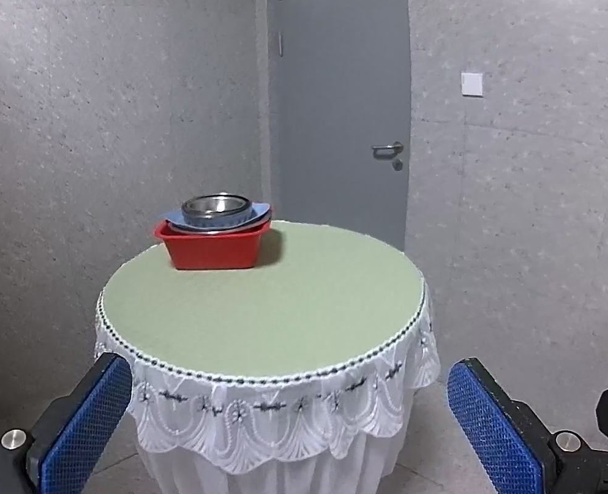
point (479, 127) distance from lens: 3.9 ft.
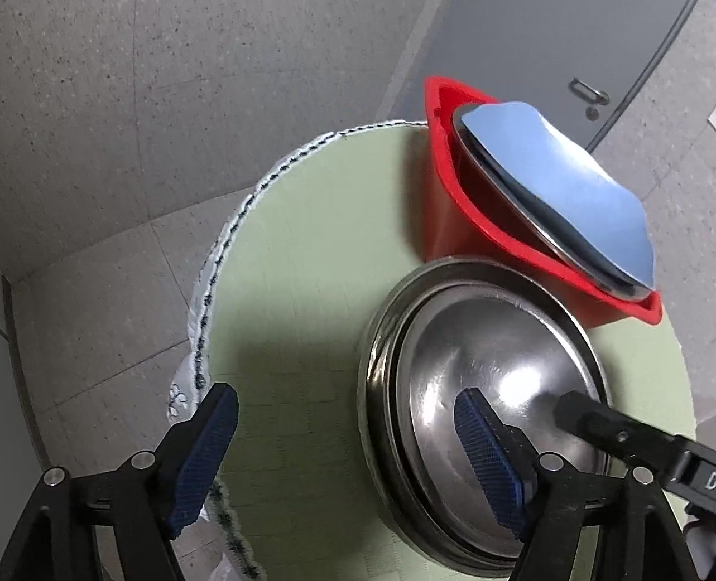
point (284, 123) distance from lens: 4.2 ft.
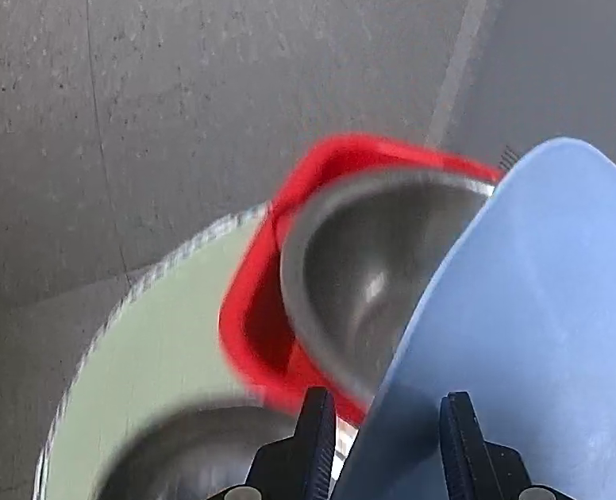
point (489, 125) distance from lens: 4.9 ft.
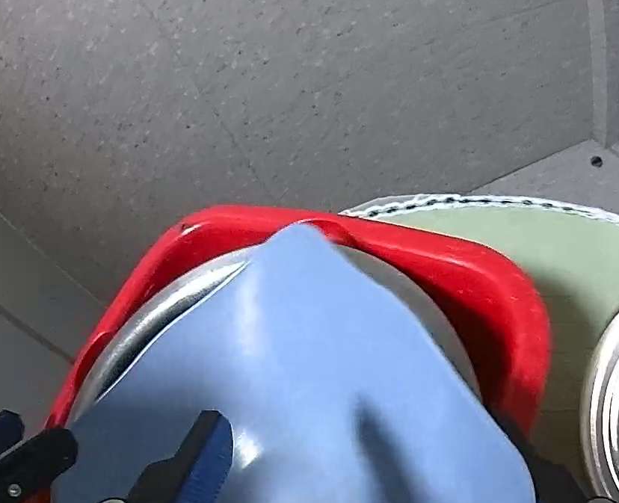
point (37, 415) distance from lens: 3.4 ft.
